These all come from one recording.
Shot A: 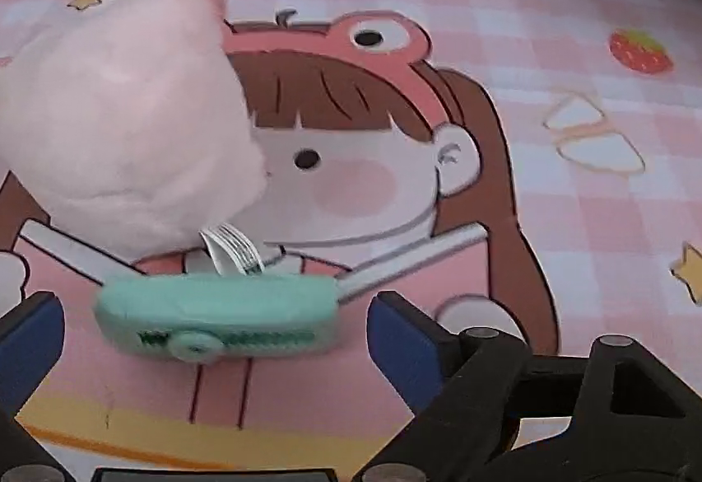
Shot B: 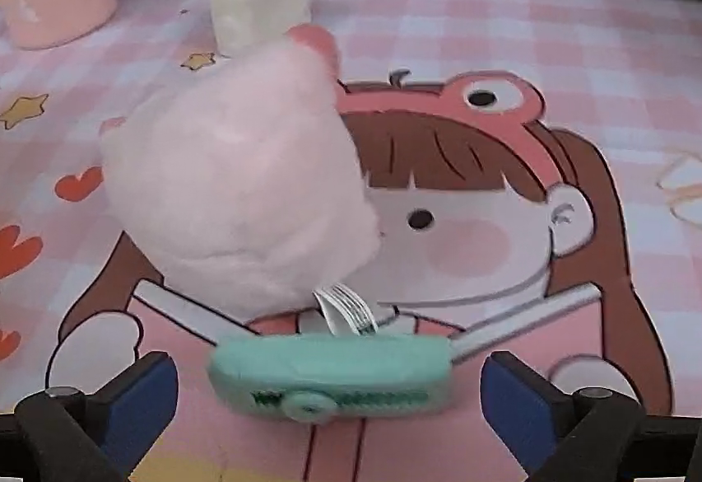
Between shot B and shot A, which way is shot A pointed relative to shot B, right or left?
Right
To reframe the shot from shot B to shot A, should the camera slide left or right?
Right
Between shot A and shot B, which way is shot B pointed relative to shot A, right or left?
Left
